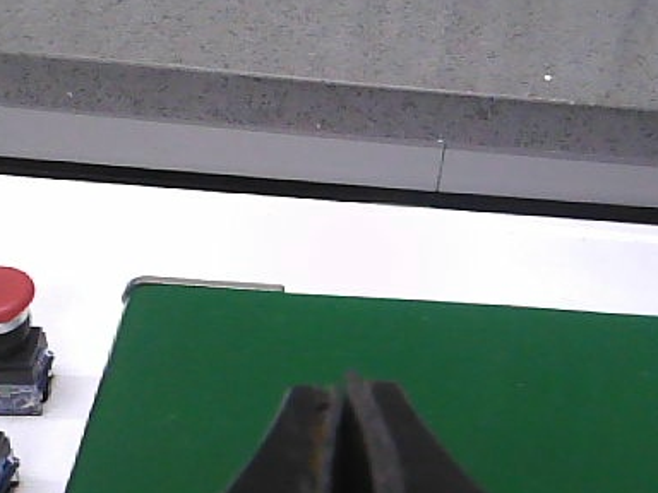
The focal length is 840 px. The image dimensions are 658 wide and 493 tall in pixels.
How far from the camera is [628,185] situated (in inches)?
23.62

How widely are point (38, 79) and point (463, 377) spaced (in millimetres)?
352

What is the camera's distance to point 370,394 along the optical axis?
0.367 feet

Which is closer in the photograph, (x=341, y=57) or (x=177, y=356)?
(x=177, y=356)

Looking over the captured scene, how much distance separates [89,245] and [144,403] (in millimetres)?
214

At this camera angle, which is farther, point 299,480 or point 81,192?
point 81,192

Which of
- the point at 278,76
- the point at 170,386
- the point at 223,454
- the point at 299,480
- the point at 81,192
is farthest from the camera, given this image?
the point at 81,192

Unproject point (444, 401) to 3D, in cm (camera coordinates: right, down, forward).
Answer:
(5.2, 6.9, 37.6)

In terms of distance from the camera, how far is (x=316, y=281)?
538mm

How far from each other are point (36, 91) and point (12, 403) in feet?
0.757

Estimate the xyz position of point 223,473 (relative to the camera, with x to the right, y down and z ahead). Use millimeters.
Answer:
(-42, 91, 338)

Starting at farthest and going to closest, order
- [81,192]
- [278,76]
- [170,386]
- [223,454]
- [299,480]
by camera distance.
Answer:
[81,192] > [278,76] > [170,386] > [223,454] > [299,480]

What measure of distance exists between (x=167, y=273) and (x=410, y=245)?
0.540 ft

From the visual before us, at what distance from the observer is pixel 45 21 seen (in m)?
0.587

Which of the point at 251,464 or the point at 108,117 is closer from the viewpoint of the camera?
the point at 251,464

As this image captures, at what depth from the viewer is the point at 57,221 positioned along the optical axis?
1.865 ft

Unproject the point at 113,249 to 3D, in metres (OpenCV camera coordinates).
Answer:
(-0.140, 0.002, 0.550)

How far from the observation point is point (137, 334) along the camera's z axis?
1.294ft

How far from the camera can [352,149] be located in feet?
1.936

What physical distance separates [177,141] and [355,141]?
0.125 meters

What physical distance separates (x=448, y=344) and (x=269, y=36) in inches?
11.44

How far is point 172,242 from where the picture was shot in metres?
0.560

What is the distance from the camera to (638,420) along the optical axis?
1.224 feet
